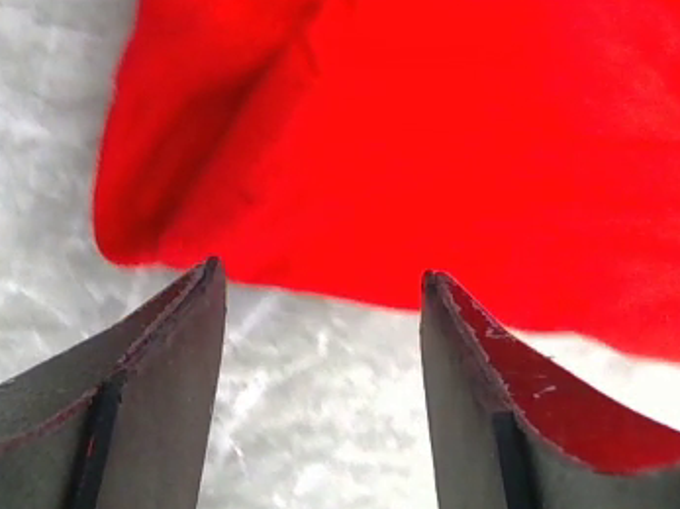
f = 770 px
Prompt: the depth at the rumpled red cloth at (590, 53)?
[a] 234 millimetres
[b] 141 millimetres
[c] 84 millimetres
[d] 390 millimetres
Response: [a] 234 millimetres

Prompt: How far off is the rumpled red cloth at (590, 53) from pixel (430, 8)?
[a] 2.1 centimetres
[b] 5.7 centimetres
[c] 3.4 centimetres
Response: [b] 5.7 centimetres

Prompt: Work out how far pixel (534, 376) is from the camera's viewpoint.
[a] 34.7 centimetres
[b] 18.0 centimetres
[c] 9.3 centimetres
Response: [c] 9.3 centimetres

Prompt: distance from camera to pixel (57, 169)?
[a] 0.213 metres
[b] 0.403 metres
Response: [a] 0.213 metres

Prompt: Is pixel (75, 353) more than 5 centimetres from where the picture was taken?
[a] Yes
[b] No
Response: [a] Yes

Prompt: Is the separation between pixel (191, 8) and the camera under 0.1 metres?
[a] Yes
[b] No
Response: [b] No

